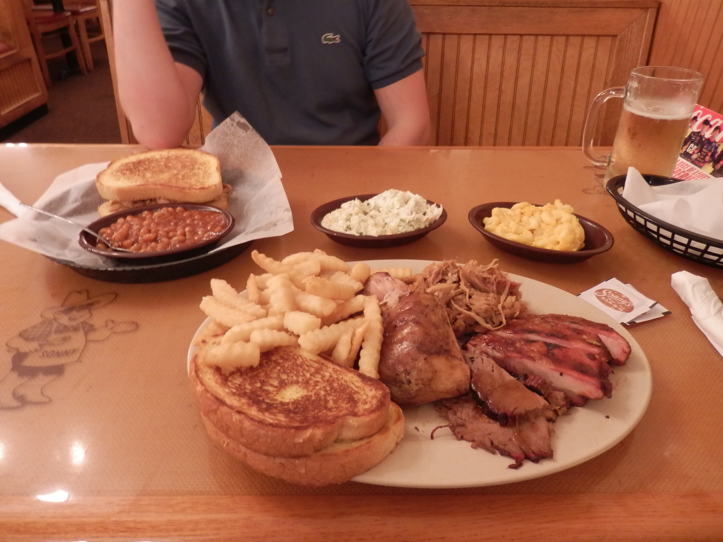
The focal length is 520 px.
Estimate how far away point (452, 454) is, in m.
0.413
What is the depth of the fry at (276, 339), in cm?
37.1
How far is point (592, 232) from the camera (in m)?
0.578
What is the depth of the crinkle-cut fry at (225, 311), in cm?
43.1
